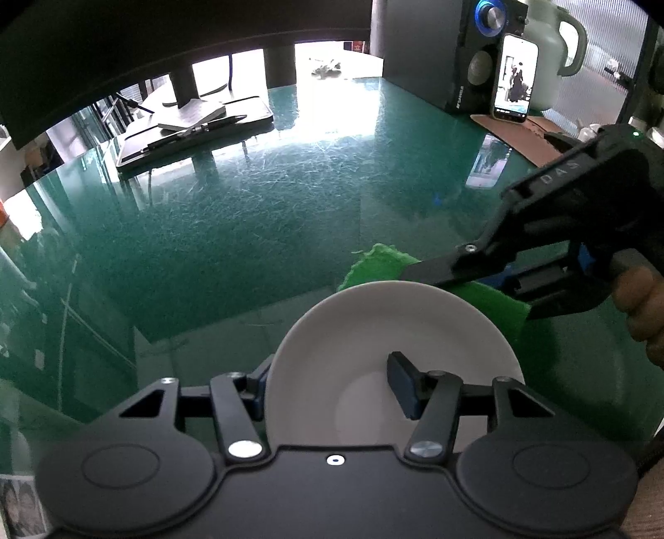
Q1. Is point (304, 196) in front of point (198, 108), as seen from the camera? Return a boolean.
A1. true

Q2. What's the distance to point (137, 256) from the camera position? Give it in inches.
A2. around 9.3 inches

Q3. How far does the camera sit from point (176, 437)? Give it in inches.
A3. around 2.4 inches

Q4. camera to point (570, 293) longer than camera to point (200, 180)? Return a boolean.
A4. false

